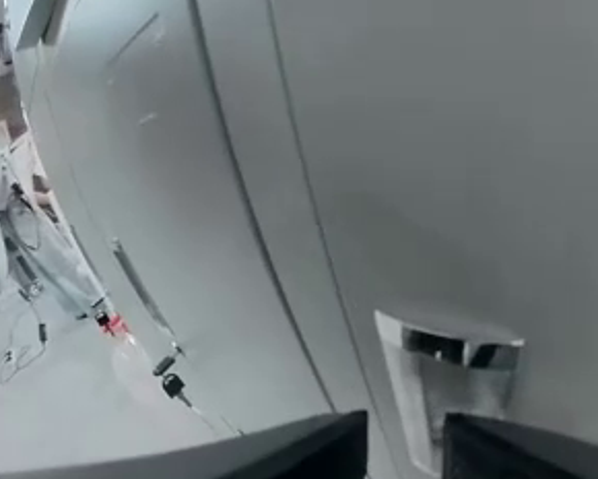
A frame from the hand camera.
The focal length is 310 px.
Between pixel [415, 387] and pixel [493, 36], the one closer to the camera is pixel [493, 36].
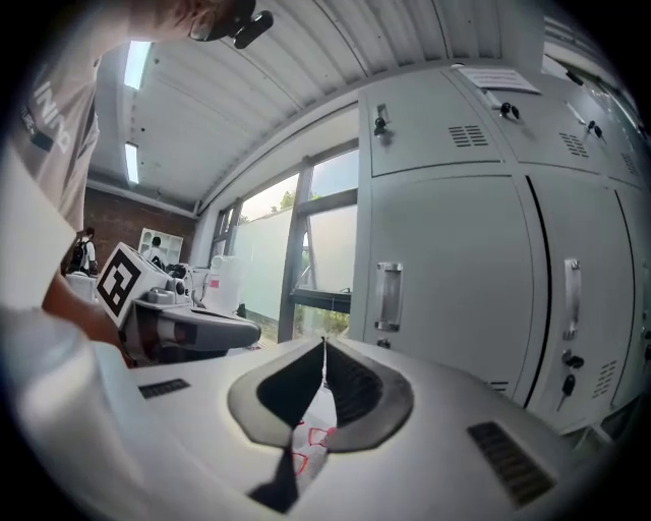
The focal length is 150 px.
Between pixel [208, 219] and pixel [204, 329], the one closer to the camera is pixel [204, 329].
